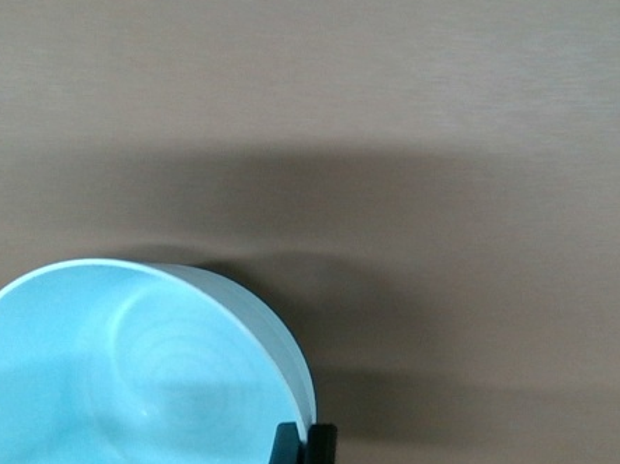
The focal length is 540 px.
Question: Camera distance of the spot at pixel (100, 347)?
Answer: 20 centimeters or so.

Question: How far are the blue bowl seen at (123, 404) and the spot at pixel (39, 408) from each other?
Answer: Roughly 3 centimeters in a straight line.

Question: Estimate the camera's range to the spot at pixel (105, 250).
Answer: The camera is 19 centimeters from the spot at pixel (105, 250).

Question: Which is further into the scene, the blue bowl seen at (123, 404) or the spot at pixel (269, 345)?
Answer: the blue bowl seen at (123, 404)

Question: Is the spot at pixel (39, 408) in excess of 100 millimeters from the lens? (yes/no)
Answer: yes

